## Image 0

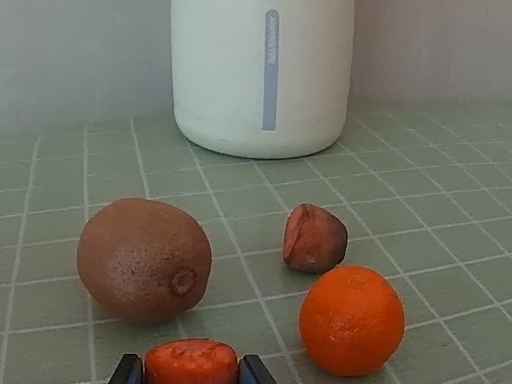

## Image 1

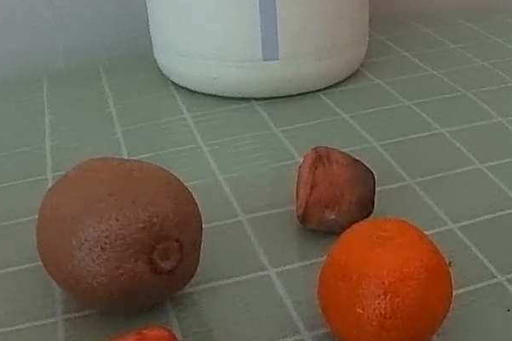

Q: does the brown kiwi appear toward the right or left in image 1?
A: left
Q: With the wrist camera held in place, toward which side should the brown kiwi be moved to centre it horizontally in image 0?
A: right
